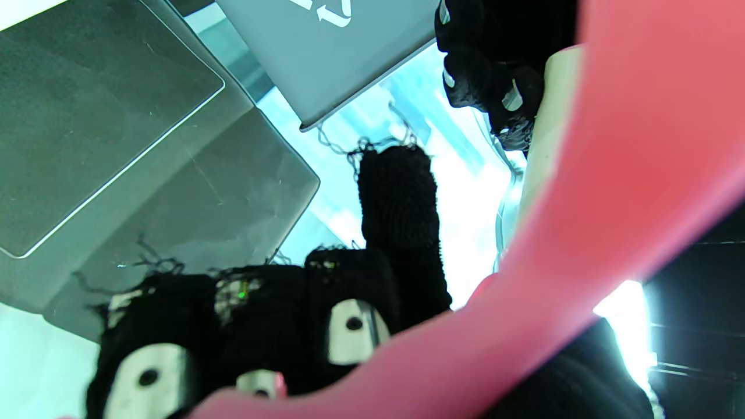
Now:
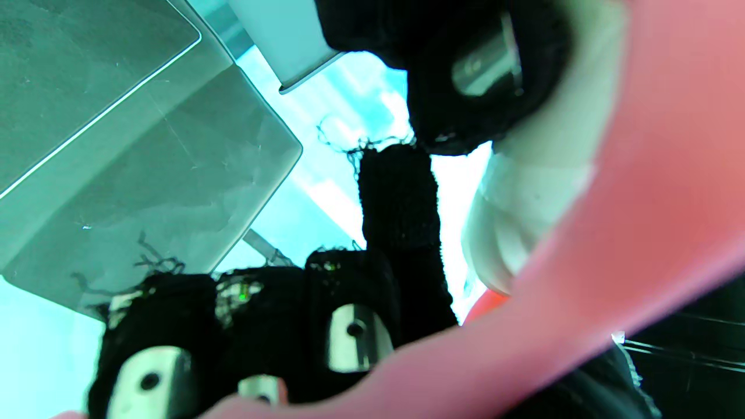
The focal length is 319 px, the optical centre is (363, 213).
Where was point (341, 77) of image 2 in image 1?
[355, 115]
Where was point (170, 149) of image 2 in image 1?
[198, 188]
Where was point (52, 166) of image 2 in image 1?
[91, 208]
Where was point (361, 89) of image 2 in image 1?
[372, 123]
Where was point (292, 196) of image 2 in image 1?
[312, 228]
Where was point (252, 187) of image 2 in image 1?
[274, 220]
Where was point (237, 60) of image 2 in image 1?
[258, 103]
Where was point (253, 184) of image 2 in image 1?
[275, 217]
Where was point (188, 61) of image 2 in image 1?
[213, 106]
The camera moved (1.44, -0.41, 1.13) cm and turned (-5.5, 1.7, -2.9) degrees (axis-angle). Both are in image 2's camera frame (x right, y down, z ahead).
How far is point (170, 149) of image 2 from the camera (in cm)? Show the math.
Same point in image 1: (198, 188)
Lens distortion: small
Without the rotation = (198, 188) rotated by (5.5, -1.7, 2.9) degrees = (186, 147)
Parallax in x = 186 - 170 = 16 px
Pixels from centre = 186 - 363 = -177 px
Depth = (focal length × move right - pixels from centre × move ahead) / parallax = (319 × 1.44 - (-177) × 1.13) / 16 = (459.36 - (-200.01)) / 16 = 659.37 / 16 = 41.2 cm
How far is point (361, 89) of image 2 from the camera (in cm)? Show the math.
Same point in image 1: (372, 123)
Lens distortion: small
Without the rotation = (372, 123) rotated by (5.5, -1.7, 2.9) degrees = (368, 89)
Parallax in x = 368 - 361 = 7 px, too small to triangulate
Estimated depth ≈ 65.4 cm
